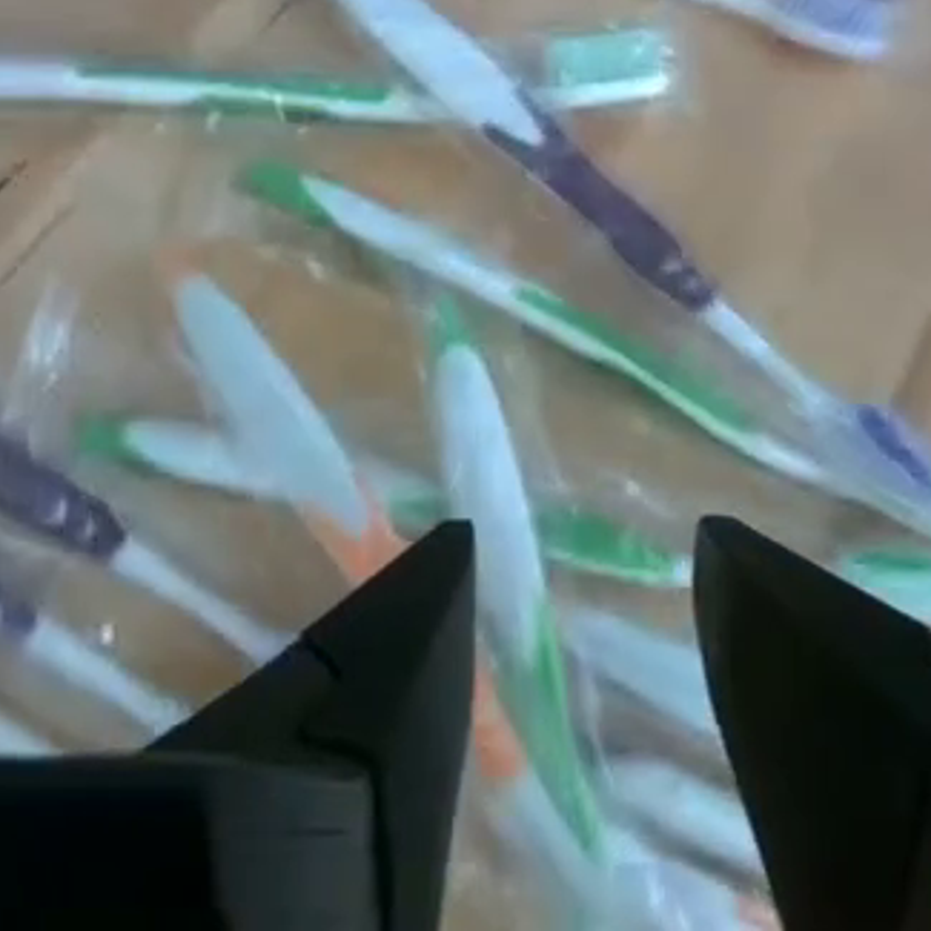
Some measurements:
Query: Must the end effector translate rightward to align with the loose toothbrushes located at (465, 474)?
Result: No.
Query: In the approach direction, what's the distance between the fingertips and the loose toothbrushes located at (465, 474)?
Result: Close to 7.3 cm.
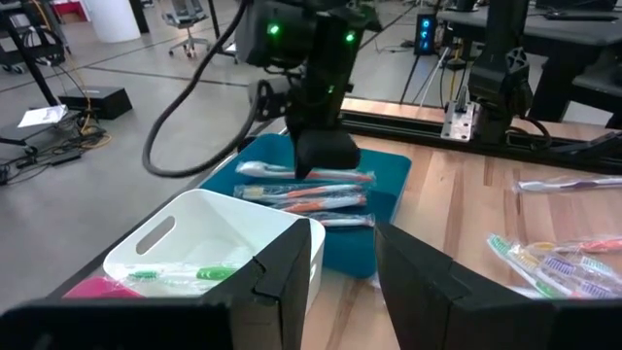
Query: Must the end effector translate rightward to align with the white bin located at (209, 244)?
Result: No.
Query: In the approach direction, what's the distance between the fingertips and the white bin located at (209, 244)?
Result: Close to 26.0 cm.
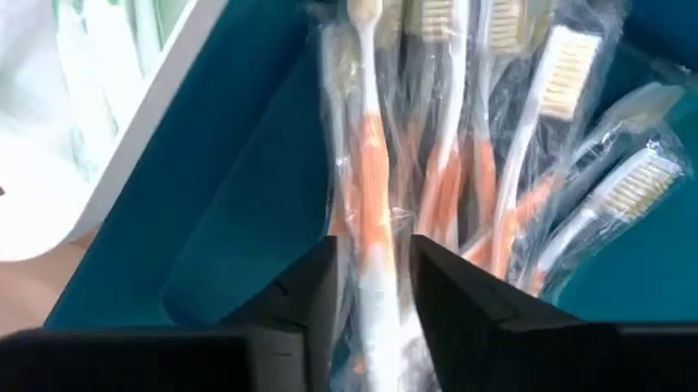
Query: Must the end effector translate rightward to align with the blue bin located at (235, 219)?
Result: No.
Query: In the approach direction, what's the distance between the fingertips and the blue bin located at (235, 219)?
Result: Close to 6.3 cm.
